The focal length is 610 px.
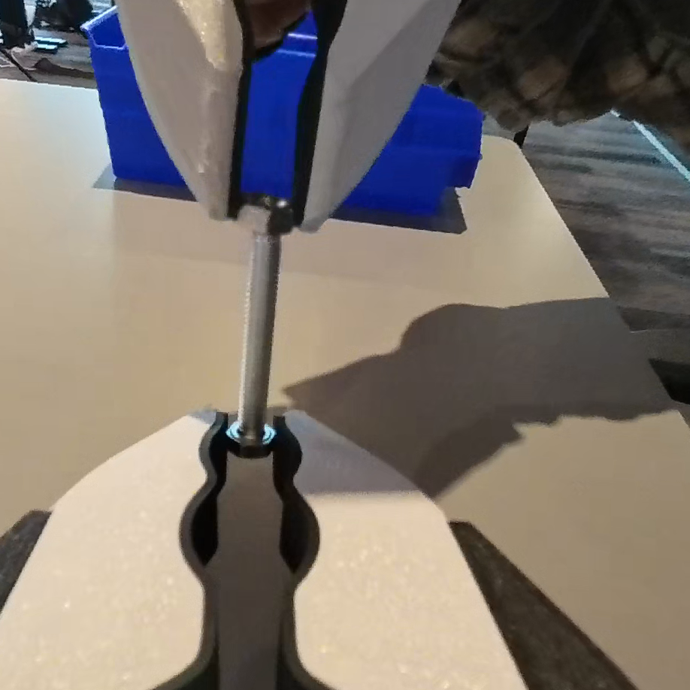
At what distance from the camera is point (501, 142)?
741 millimetres

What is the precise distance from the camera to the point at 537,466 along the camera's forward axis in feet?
0.973

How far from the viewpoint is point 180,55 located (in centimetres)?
10.3

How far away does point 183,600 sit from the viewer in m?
0.072

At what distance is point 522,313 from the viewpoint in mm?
424

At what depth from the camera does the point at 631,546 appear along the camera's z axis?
0.263 m
